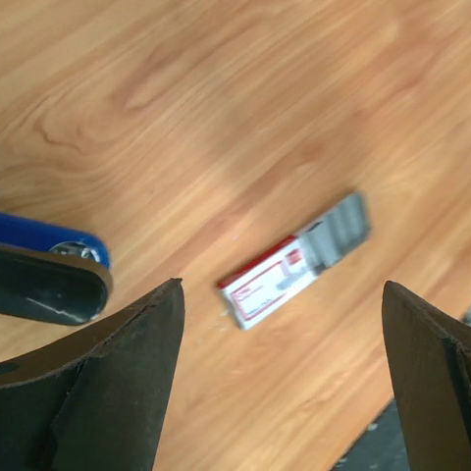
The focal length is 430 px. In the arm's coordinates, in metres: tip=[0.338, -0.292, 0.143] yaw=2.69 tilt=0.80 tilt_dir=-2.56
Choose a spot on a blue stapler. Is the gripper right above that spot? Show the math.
Blue stapler: at (5, 264)
Spot straight below the gripper: (180, 221)
Offset right in the image: about -0.089 m
Offset up in the image: about -0.001 m
Image right, in the arm's axes = (cos(yaw), sin(yaw)) = (cos(2.69), sin(2.69)) = (-0.900, 0.436)
Image up, in the arm's axes = (-sin(yaw), cos(yaw)) = (-0.436, -0.900)
Move = offset right * image right + offset up * image up = -0.089 * (-0.900, 0.436) + (-0.001) * (-0.436, -0.900) = (0.081, -0.038) m
Target = tip + move = (0.338, -0.292) + (0.081, -0.038) = (0.419, -0.330) m
Distance to move = sqrt(0.081^2 + (-0.038)^2) = 0.089 m
Lined up (within 0.02 m)? 0.089 >= 0.02, so no
